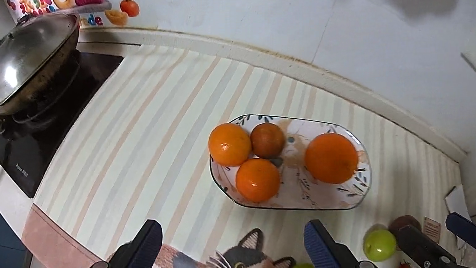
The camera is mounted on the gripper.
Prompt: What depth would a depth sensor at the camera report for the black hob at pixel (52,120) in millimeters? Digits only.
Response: 373

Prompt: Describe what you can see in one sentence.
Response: A patterned oval plate holding orange and reddish-brown round fruit sits on a striped tablecloth, with a lidded pan on a stove to the left and gripper fingers at the bottom edge.

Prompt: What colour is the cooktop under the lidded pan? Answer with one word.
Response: Black

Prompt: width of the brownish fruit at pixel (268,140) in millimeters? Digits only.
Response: 52

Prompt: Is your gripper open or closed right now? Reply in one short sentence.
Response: The gripper is open.

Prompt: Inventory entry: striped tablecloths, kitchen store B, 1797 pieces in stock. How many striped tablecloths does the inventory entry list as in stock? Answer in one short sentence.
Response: The entry lists 1797 pieces in stock.

